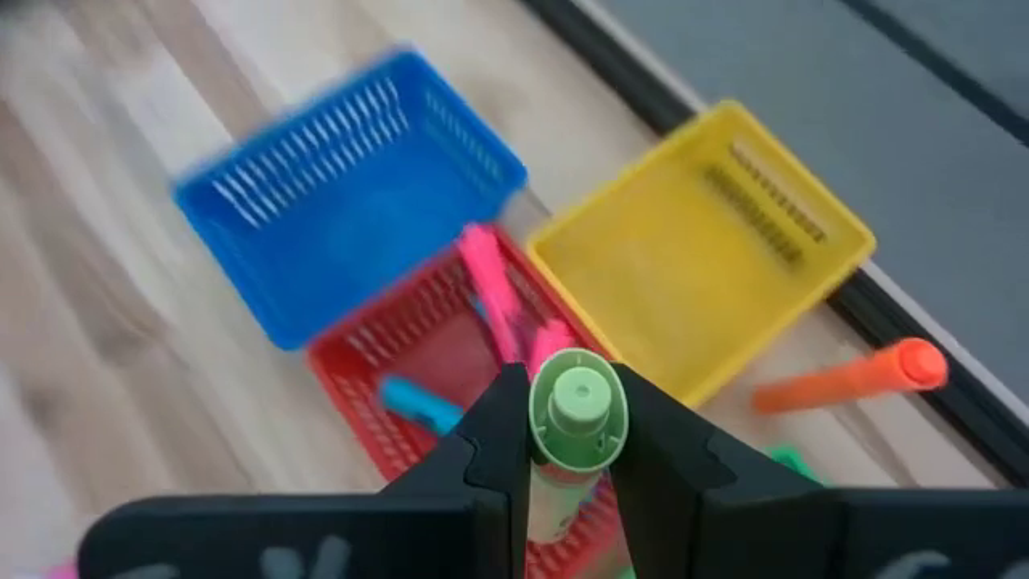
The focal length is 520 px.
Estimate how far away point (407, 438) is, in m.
0.28
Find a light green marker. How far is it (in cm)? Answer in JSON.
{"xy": [576, 394], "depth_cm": 8.3}
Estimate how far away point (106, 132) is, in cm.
34.0
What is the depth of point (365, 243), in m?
0.32
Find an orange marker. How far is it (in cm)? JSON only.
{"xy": [906, 369], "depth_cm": 18.7}
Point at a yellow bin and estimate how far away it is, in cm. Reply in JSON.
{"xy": [709, 246], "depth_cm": 32.3}
